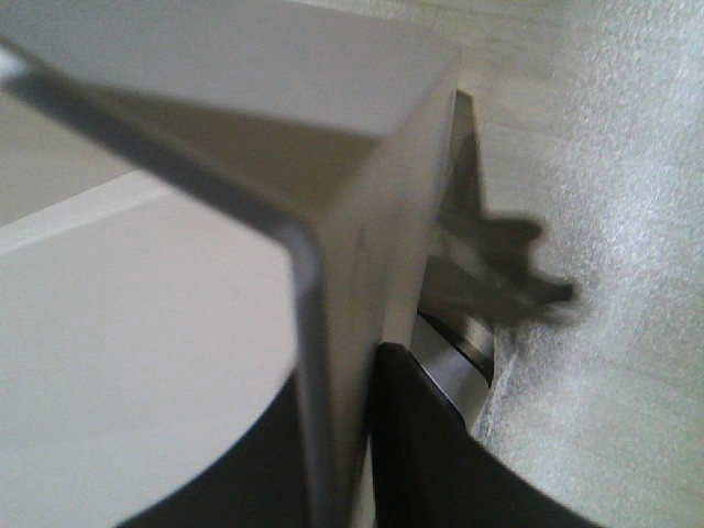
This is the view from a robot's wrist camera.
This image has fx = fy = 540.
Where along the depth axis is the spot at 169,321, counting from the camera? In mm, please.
299 mm
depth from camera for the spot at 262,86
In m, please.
0.113 m
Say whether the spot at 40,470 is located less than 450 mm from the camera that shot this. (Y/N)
Y
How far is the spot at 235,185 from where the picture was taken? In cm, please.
6.8 cm
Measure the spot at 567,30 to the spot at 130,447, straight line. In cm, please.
60.0 cm
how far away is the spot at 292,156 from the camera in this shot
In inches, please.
3.2 in
